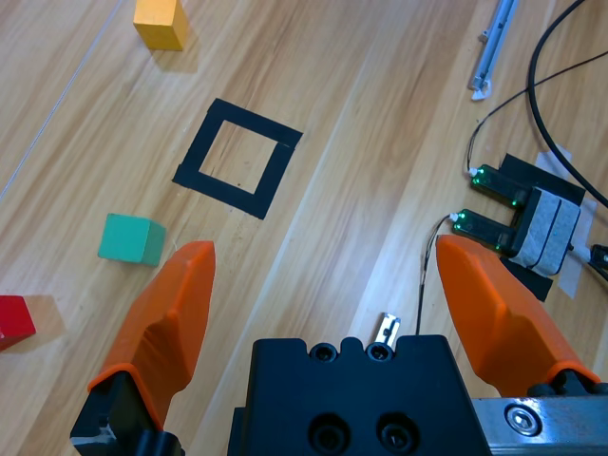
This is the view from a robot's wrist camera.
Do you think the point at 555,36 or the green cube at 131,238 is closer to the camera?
the green cube at 131,238
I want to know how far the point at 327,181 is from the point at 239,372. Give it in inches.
roughly 8.0 inches
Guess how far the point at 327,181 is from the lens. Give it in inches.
roughly 15.1 inches
